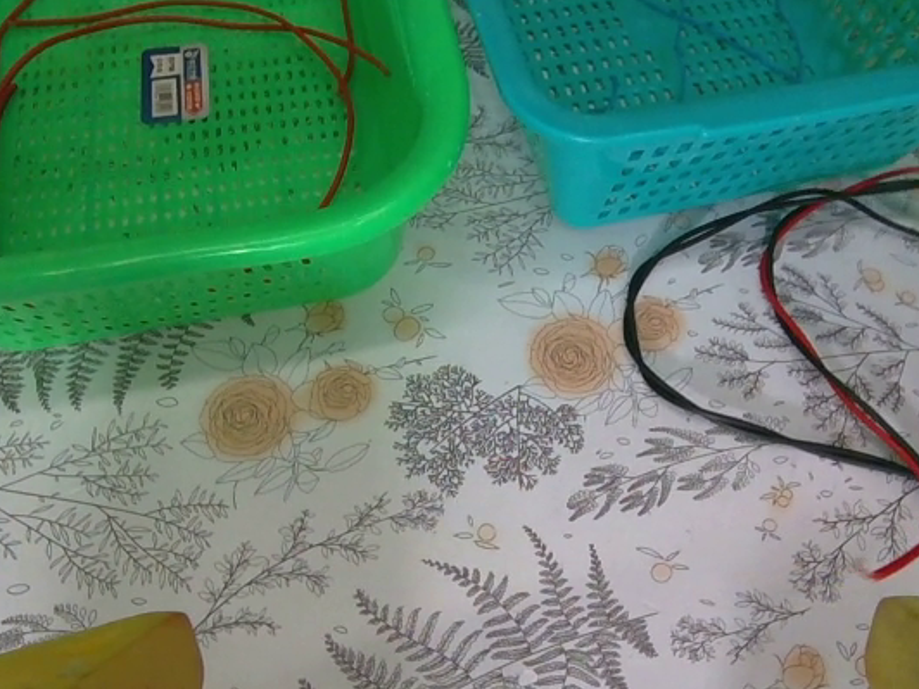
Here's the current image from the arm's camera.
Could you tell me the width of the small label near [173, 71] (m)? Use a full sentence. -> In reality, the small label near [173, 71] is 0.035 m wide.
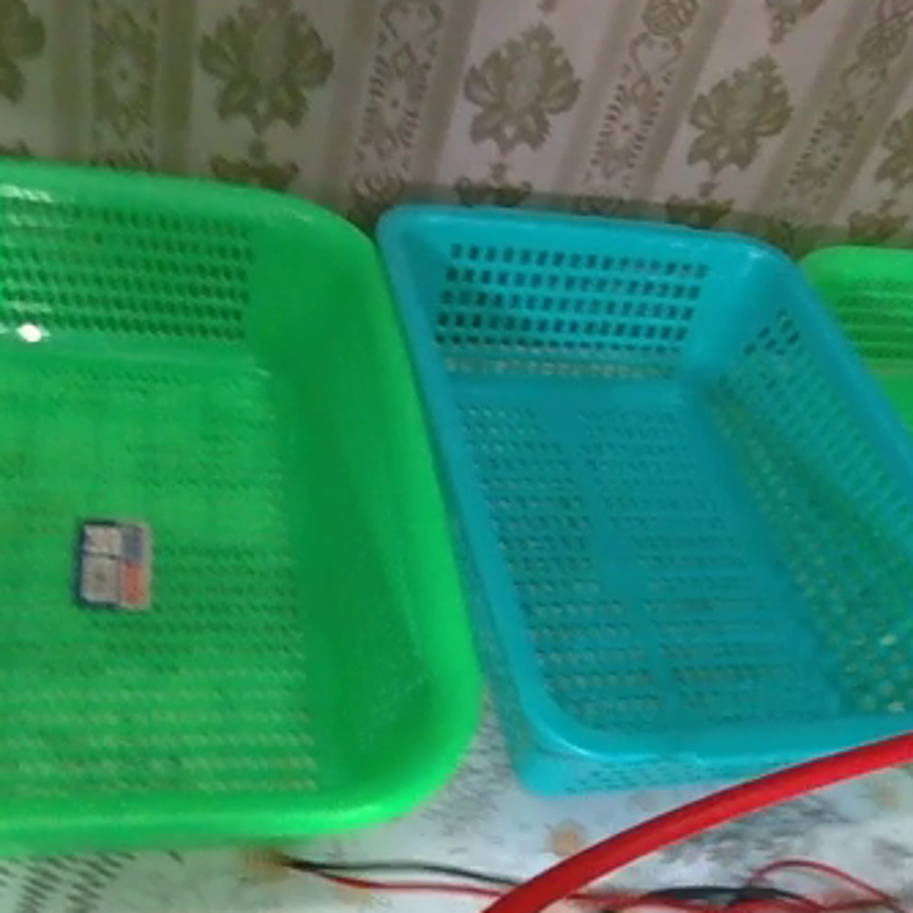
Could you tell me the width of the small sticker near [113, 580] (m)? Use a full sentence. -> In reality, the small sticker near [113, 580] is 0.035 m wide.
